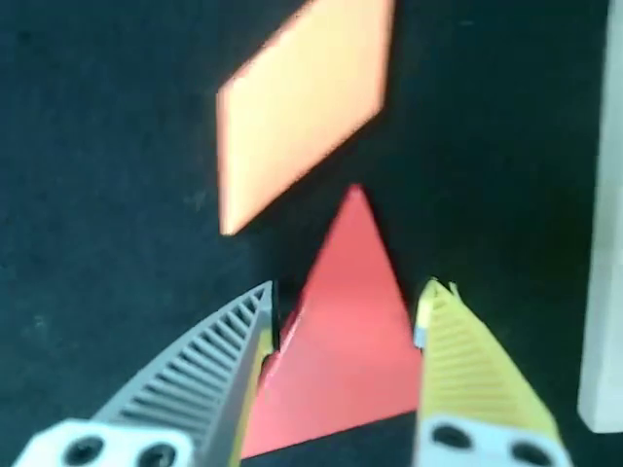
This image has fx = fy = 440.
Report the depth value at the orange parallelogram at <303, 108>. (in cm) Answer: 10.1 cm
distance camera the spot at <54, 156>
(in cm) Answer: 11.7 cm
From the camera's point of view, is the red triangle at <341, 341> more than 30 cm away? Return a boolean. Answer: false
